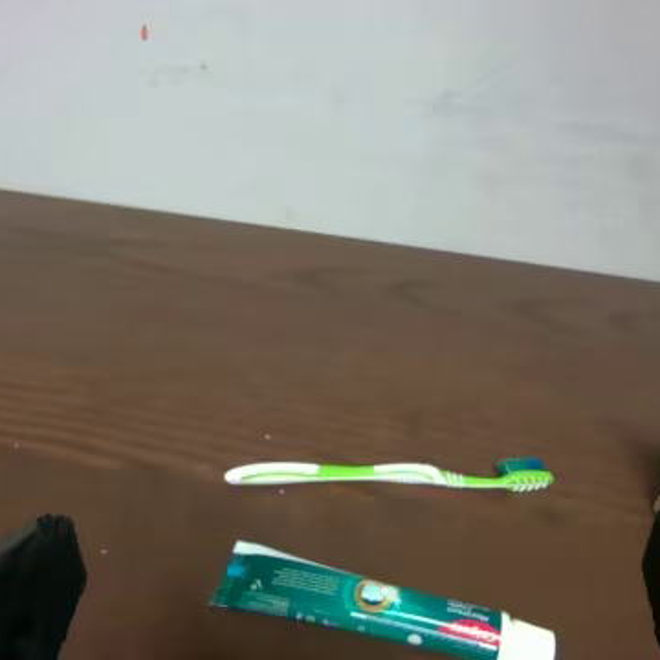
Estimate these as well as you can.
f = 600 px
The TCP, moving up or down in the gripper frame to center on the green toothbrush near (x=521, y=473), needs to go 157mm down.
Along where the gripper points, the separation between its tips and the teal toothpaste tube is 113mm.
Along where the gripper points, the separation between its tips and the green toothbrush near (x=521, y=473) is 207mm.
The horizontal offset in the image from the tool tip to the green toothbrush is 101mm right.
